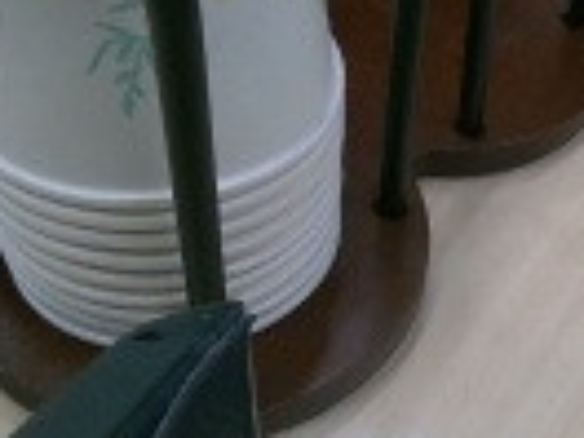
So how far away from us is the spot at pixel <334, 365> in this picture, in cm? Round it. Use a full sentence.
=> Seen from the camera, the spot at pixel <334, 365> lies at a depth of 21 centimetres.
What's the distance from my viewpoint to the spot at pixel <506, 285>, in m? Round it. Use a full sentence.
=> The spot at pixel <506, 285> lies at roughly 0.23 metres from the camera.
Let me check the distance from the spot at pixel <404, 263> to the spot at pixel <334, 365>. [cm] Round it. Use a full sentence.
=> The spot at pixel <404, 263> and the spot at pixel <334, 365> sit about 3 centimetres from each other.
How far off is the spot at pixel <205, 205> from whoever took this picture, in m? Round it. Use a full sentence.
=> The spot at pixel <205, 205> lies at roughly 0.15 metres from the camera.
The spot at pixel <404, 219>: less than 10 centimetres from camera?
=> no
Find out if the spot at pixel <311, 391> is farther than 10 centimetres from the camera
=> yes
